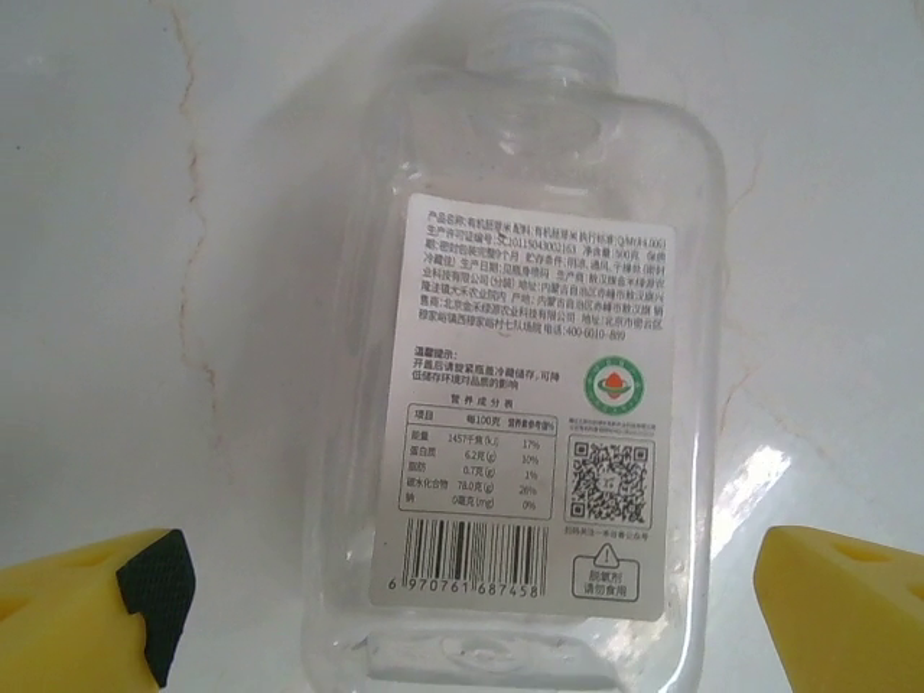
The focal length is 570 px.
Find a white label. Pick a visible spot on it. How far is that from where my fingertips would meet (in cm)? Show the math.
Where the fingertips would meet: at (472, 557), depth ≈ 9.4 cm
White label: at (524, 490), depth ≈ 11.8 cm
Forward = object depth − fingertip depth = 11.8 − 9.4 = 2.4 cm
Right of the fingertips ≈ 1.1 cm
Down from the fingertips ≈ -0.5 cm
Straight-line distance = √(forward² + right² + down²) = √(2.4² + 1.1² + (-0.5)²) = 2.7 cm
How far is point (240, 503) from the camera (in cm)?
15.8
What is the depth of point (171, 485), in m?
0.157
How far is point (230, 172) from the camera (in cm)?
16.7
